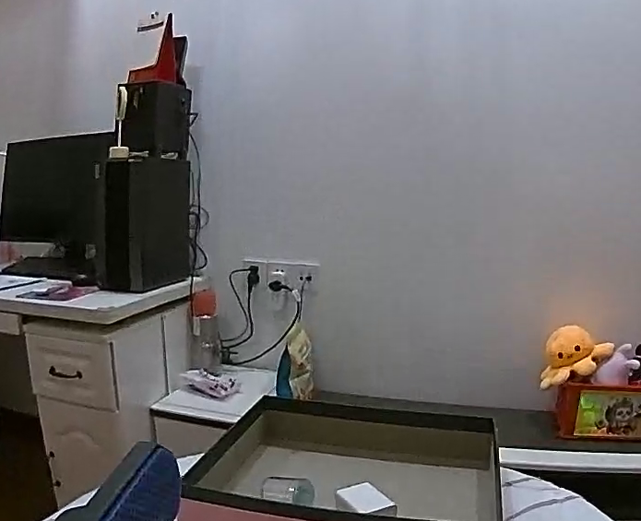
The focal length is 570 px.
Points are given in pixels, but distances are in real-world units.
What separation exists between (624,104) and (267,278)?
1141mm

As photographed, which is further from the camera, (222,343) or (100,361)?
(222,343)

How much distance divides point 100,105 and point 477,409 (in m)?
1.572

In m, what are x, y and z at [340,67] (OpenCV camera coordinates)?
(0.046, -0.555, 1.580)

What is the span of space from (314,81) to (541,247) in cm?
79.9

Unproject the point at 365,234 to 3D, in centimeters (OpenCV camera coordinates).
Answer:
(12.6, -7.2, 159.9)

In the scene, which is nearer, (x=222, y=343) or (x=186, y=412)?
(x=186, y=412)

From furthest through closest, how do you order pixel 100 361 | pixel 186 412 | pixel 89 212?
1. pixel 89 212
2. pixel 186 412
3. pixel 100 361

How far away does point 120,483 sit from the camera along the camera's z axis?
94 millimetres

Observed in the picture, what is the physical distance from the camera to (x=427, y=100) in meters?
1.518

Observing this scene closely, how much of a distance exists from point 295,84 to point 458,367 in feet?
3.105

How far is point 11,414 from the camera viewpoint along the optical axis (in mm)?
2162

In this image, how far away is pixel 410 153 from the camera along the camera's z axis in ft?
5.064

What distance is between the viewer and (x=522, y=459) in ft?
3.934

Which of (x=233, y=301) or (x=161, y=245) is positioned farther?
(x=233, y=301)

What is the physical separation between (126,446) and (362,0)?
54.15 inches

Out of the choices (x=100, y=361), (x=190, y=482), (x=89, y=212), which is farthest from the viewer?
(x=89, y=212)

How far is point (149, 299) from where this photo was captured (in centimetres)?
142.9

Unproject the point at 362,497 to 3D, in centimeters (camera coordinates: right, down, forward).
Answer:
(3.3, 21.2, 47.9)

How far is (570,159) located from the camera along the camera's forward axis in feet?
4.666

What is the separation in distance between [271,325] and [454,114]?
806 mm

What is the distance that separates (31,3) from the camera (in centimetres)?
191.6

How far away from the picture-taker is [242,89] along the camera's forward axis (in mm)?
1670
